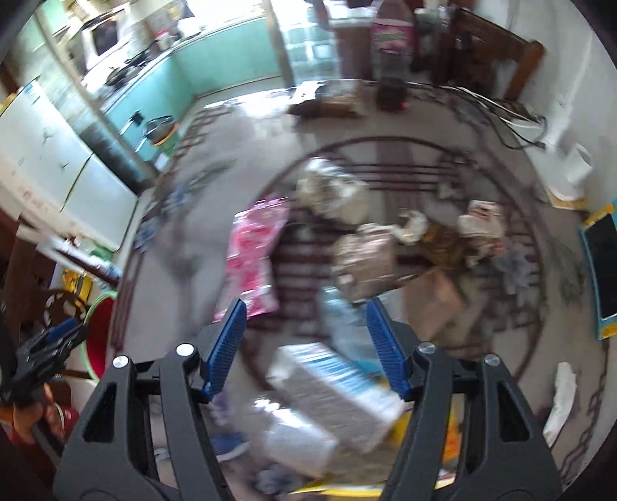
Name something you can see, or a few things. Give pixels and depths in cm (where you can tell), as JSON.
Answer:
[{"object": "grey-blue carton", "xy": [332, 382], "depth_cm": 15.3}, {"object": "purple drink bottle", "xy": [391, 58], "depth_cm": 27.6}, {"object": "pink wrapper", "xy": [255, 254], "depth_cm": 26.3}, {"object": "clear plastic bottle", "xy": [293, 443]}, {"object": "blue holder", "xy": [602, 274]}]

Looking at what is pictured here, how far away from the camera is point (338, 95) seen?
370mm

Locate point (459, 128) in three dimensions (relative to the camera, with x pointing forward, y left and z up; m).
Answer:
(0.336, -0.282, 0.210)

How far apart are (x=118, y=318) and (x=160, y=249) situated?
147mm

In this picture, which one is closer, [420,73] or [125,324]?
[125,324]

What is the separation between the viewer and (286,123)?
408mm

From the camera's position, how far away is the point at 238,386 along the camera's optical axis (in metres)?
0.224

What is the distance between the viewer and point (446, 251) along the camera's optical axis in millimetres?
226

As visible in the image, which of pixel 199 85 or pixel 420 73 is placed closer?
pixel 420 73

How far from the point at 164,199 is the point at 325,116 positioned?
33.8 cm

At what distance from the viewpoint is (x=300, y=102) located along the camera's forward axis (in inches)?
15.01

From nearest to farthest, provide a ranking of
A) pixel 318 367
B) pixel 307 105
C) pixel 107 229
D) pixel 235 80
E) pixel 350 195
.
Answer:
pixel 318 367
pixel 350 195
pixel 307 105
pixel 107 229
pixel 235 80

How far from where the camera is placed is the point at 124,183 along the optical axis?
58.19 inches

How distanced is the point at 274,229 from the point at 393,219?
0.147m

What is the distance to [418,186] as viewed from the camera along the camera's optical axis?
0.296m

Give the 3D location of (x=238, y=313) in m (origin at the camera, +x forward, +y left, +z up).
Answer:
(0.106, 0.033, -0.034)

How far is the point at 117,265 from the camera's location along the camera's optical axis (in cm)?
134.2

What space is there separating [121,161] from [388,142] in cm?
193.3
